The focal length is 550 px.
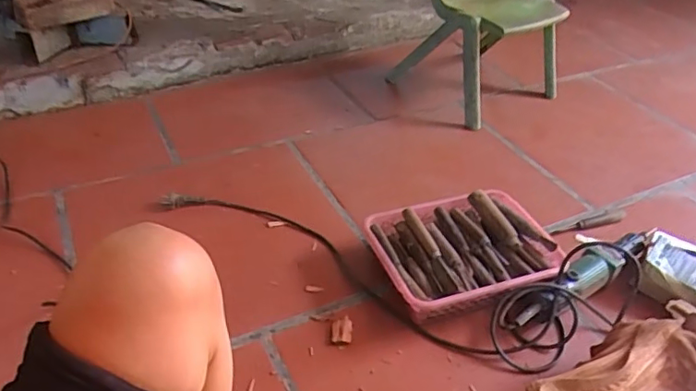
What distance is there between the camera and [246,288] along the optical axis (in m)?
0.973

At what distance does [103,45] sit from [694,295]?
1.546 metres

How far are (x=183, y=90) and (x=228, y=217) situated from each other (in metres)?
0.559

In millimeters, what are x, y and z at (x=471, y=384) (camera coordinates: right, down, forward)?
(191, 292, 851)

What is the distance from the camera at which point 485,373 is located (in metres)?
0.870

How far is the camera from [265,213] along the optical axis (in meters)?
1.120

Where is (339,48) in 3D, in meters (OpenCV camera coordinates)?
(-0.028, -0.466, 1.741)

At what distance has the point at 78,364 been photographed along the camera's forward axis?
1.203 ft

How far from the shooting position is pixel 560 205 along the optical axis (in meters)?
1.199

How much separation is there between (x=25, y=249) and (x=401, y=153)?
791 millimetres

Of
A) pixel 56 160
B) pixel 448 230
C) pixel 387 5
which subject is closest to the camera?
pixel 448 230

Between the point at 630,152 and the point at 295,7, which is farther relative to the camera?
the point at 295,7

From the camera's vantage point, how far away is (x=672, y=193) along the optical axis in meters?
1.284

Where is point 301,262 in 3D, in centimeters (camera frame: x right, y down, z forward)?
(-8.6, 12.3, 101.3)

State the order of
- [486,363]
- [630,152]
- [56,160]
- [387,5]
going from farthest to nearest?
[387,5], [630,152], [56,160], [486,363]

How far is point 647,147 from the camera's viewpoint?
56.63 inches

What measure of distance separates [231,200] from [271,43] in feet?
2.132

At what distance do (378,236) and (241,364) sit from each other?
32.2 cm

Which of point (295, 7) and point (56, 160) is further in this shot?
point (295, 7)

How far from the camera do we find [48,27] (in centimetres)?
153.5

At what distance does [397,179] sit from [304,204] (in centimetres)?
24.0

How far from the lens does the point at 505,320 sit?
0.905m

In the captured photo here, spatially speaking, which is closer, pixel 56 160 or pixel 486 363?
pixel 486 363
